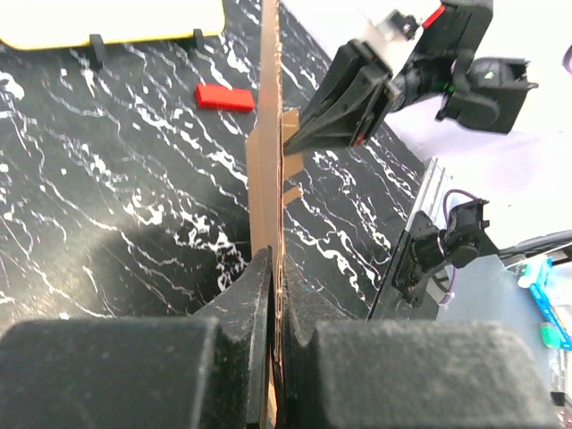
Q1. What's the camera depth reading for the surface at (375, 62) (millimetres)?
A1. 335mm

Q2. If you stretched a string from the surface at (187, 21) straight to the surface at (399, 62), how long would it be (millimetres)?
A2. 314mm

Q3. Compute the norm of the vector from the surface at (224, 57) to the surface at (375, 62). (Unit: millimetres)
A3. 297mm

